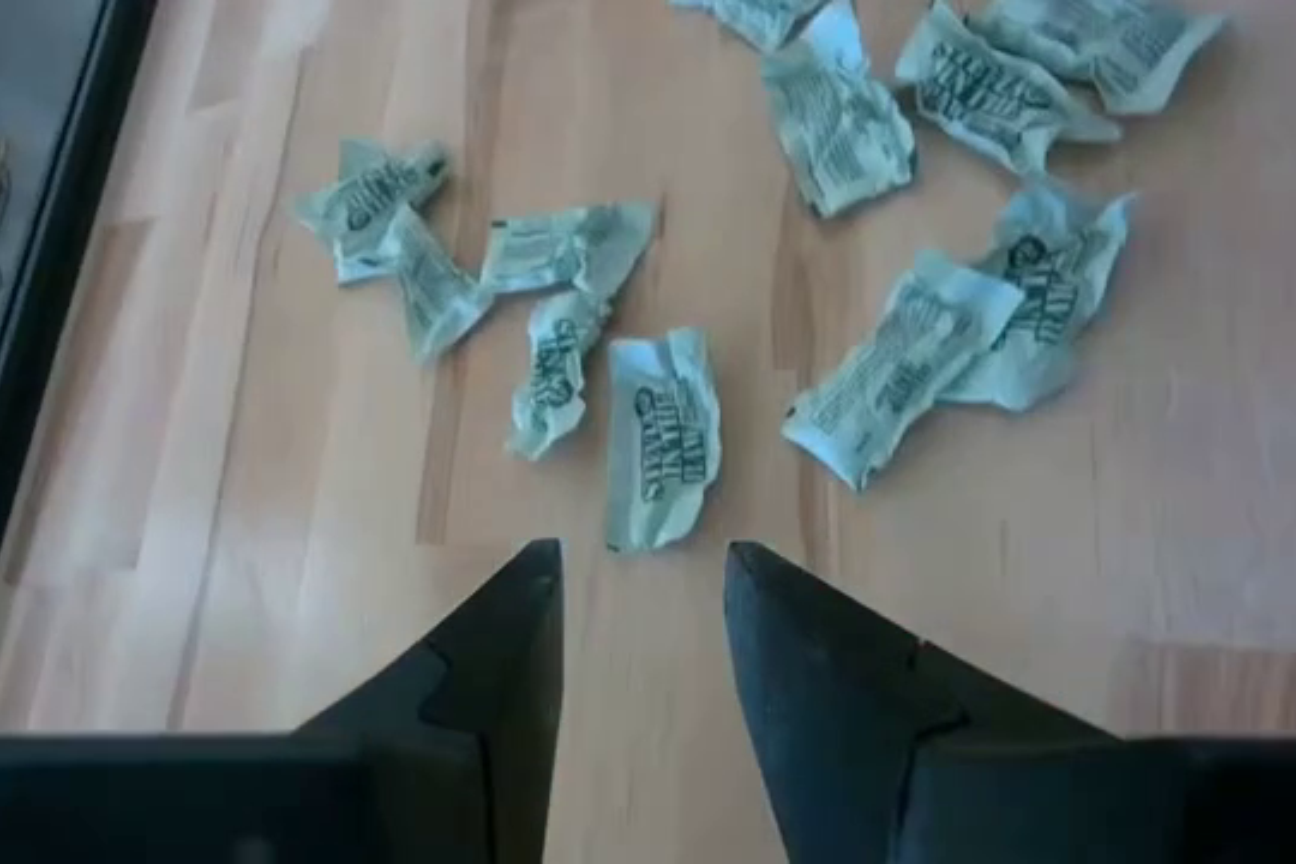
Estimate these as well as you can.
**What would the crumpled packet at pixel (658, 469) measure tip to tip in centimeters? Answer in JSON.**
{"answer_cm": 5.6}

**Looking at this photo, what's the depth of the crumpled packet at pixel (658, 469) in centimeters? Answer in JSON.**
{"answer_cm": 20.3}

